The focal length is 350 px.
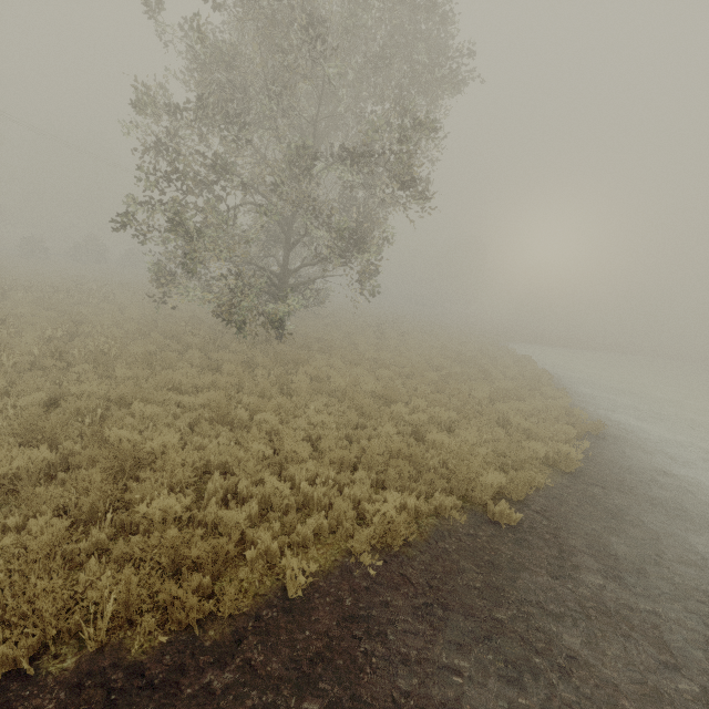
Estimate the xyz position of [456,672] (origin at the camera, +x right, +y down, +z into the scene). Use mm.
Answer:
(1133, 3520, 3918)

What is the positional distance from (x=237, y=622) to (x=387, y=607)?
183cm

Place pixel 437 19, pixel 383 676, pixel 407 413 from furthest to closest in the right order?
pixel 437 19 → pixel 407 413 → pixel 383 676

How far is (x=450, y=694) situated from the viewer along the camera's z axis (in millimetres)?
3703

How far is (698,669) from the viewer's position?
4.47 metres

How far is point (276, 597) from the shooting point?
4.39 metres

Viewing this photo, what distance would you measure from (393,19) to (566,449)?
14.4 meters

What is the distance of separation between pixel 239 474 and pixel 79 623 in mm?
2853

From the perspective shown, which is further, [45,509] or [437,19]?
[437,19]

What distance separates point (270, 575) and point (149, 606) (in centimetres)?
146

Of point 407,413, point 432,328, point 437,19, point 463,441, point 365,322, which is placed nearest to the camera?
point 463,441

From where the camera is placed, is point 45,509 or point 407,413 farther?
point 407,413

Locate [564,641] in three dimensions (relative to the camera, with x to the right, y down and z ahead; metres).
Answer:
(2.68, 3.67, 4.52)

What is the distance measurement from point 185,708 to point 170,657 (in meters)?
0.51

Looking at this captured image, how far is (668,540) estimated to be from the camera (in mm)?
7145

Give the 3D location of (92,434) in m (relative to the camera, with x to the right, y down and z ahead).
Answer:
(-5.18, 1.59, 7.00)

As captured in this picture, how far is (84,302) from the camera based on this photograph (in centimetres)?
1806

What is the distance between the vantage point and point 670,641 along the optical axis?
480 cm

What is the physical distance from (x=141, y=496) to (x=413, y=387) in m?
10.1

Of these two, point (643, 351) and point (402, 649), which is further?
point (643, 351)

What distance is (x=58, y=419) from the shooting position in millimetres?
6332

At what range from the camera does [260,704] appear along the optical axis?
3330 mm
